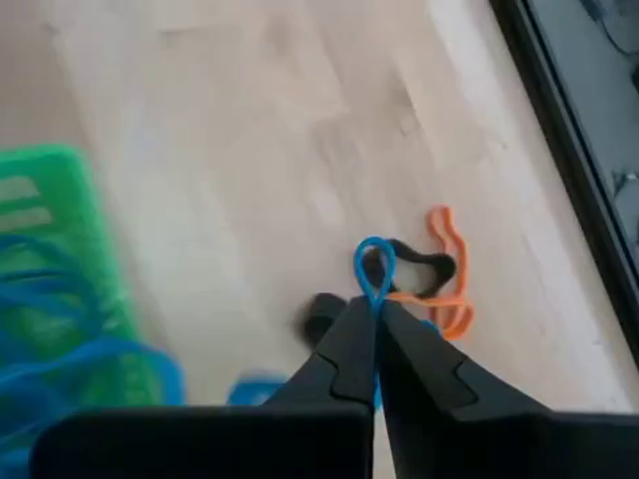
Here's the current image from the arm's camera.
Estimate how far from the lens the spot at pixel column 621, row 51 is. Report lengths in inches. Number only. 78.5
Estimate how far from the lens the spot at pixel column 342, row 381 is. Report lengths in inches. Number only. 2.5
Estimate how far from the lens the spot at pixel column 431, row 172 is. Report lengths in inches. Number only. 10.9
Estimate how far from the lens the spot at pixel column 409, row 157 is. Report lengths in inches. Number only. 10.7
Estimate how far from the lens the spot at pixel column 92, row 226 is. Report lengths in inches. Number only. 5.9
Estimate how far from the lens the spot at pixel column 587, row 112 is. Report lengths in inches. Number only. 71.8
